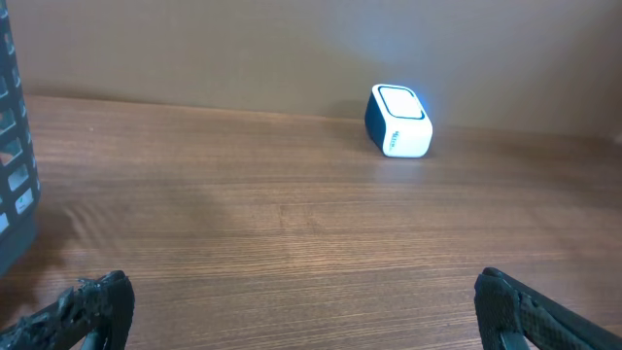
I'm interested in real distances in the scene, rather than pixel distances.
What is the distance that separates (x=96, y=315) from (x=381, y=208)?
364 millimetres

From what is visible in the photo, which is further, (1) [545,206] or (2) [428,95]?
(2) [428,95]

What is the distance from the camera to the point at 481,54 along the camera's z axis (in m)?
0.627

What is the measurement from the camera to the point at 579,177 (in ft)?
1.947

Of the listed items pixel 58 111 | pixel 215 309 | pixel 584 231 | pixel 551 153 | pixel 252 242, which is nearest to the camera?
pixel 215 309

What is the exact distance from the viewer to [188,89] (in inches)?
22.08

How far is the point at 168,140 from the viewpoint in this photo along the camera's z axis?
0.462 meters

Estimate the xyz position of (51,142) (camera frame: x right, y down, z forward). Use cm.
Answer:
(-34.3, -4.4, 41.1)

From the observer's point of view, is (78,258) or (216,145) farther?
(216,145)

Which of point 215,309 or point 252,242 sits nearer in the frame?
point 215,309

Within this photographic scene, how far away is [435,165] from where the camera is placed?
1.758ft

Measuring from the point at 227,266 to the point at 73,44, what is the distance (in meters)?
0.459

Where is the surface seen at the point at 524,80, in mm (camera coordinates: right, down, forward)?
(461, -208, 678)

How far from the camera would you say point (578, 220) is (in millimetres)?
466

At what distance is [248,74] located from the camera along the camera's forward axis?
22.24 inches

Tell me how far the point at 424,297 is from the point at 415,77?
46.5 cm

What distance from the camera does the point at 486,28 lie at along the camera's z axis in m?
0.597

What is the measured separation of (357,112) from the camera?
64.7 centimetres

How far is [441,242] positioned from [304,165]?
0.694ft

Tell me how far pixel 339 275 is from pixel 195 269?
13.5cm

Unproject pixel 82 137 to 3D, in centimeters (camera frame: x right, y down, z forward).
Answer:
(-31.8, -5.3, 43.1)

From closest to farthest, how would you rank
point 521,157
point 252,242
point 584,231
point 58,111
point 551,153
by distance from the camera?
1. point 252,242
2. point 584,231
3. point 58,111
4. point 521,157
5. point 551,153

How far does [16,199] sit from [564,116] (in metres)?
0.994
